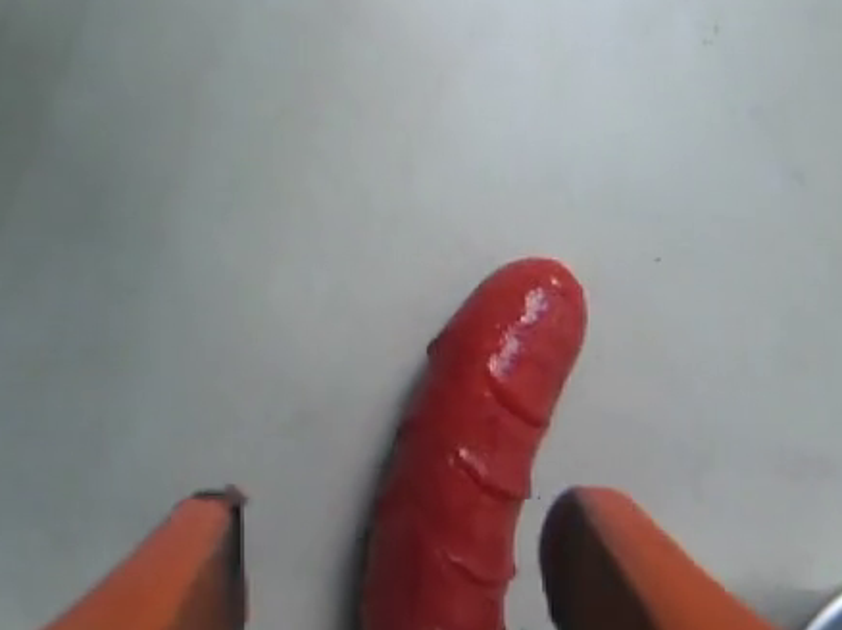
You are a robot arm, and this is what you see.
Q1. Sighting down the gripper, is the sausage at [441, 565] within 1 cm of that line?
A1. nope

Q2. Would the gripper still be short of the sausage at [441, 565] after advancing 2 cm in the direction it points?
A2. yep

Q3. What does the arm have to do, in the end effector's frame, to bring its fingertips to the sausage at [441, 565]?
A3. right: 0.6 cm, down: 2.9 cm, forward: 4.0 cm

